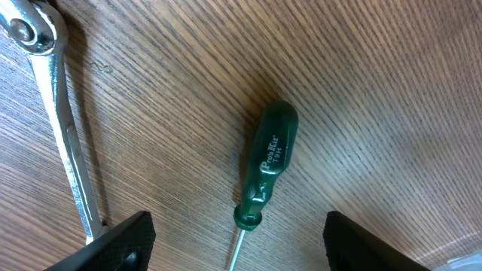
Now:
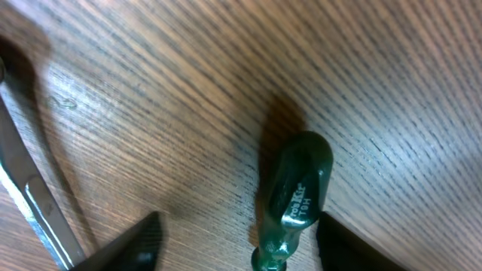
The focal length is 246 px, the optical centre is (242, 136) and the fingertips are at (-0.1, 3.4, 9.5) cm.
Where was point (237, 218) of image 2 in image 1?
[225, 176]
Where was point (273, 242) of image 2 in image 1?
[253, 187]
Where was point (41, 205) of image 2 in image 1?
[73, 148]
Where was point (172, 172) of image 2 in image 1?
[178, 131]
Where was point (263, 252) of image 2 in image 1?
[245, 201]
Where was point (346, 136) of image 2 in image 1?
[310, 111]
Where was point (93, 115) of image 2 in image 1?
[123, 80]
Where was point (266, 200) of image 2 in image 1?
[249, 156]
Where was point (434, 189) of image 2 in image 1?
[374, 159]
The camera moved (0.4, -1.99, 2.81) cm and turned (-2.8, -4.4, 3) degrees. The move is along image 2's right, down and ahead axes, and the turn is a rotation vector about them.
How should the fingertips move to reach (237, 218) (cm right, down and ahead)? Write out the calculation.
Match in image 1: (225, 176)
Lens distortion: small
Without the rotation = (225, 176) rotated by (2.8, 4.4, -3) degrees = (246, 164)
Shift in y = 164 - 218 = -54 px
Pixels from centre = 164 - 136 = 28 px
Depth = (focal length * move down - pixels from centre * move ahead) / shift = (246 * (-1.99) - 28 * 2.81) / (-54) = (-489.54 - 78.68) / (-54) = -568.22 / (-54) = 10.5 cm
Right of the camera = (x - centre x) * depth / focal length = (237 - 242) * 10.5 / 246 = -0.2 cm
Down from the camera = (y - centre y) * depth / focal length = (218 - 136) * 10.5 / 246 = 3.5 cm
Offset = (right, down, depth) - fingertips = (-0.2, 3.5, 10.5) - (-0.1, 3.4, 9.5) = (-0.1, 0.1, 1.0) cm
Is that point where the fingertips would close? maybe
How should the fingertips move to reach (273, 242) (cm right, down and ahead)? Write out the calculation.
Match in image 1: (253, 187)
Lens distortion: small
Without the rotation = (253, 187) rotated by (2.8, 4.4, -3) degrees = (274, 174)
Shift in y = 174 - 242 = -68 px
Pixels from centre = 174 - 136 = 38 px
Depth = (focal length * move down - pixels from centre * move ahead) / shift = (246 * (-1.99) - 38 * 2.81) / (-68) = (-489.54 - 106.78) / (-68) = -596.32 / (-68) = 8.8 cm
Right of the camera = (x - centre x) * depth / focal length = (273 - 242) * 8.8 / 246 = 1.1 cm
Down from the camera = (y - centre y) * depth / focal length = (242 - 136) * 8.8 / 246 = 3.8 cm
Offset = (right, down, depth) - fingertips = (1.1, 3.8, 8.8) - (-0.1, 3.4, 9.5) = (1.2, 0.4, -0.7) cm
Is that point where the fingertips would close? yes
